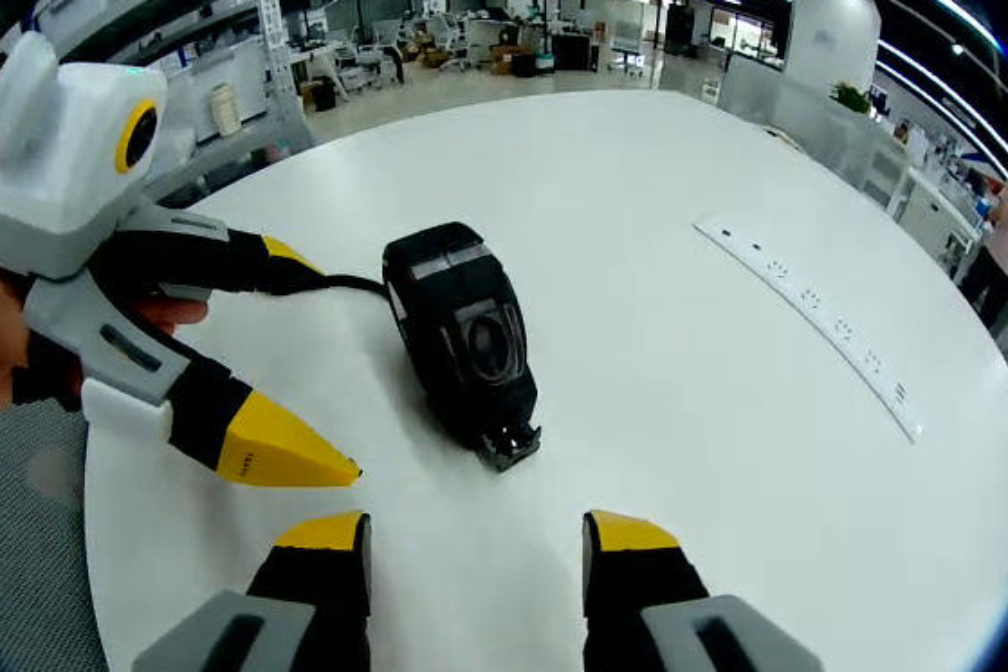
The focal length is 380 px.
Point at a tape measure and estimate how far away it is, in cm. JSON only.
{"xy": [466, 334], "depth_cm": 14.5}
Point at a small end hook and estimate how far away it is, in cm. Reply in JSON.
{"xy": [509, 442], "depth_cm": 16.9}
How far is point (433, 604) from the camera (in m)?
0.134
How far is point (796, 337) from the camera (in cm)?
21.8
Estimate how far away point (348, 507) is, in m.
0.164
